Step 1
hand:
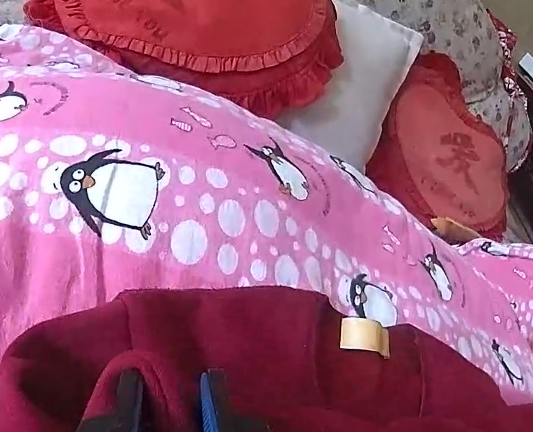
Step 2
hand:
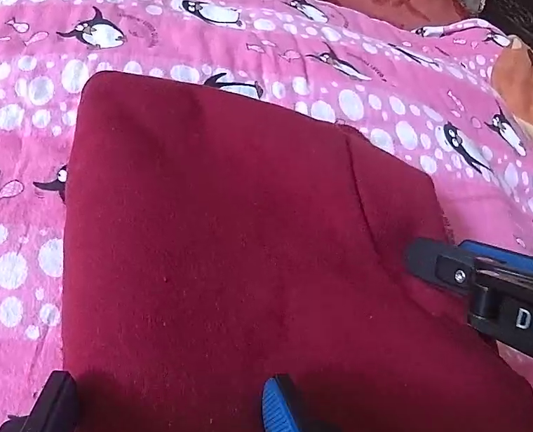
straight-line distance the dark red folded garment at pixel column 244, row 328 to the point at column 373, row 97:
235 mm
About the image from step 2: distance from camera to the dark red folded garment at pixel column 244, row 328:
138 mm
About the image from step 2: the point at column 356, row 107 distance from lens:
308 mm
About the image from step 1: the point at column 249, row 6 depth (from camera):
505 mm
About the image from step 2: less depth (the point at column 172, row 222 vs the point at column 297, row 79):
the point at column 172, row 222
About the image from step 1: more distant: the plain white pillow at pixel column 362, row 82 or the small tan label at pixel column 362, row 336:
the plain white pillow
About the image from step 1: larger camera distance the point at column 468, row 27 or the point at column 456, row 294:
the point at column 468, row 27
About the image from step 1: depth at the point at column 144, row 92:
271 mm
